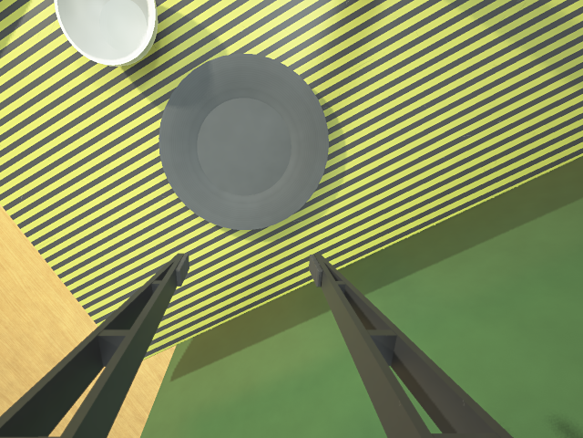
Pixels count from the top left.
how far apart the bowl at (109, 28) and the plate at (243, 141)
20.8 centimetres
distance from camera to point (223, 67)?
31.9 centimetres
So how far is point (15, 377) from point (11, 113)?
189.4 centimetres
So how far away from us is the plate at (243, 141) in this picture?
35.4 centimetres
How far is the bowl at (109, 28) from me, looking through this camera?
29.6 centimetres
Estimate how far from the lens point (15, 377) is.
132.1 centimetres
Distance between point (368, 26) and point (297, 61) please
9.3 centimetres
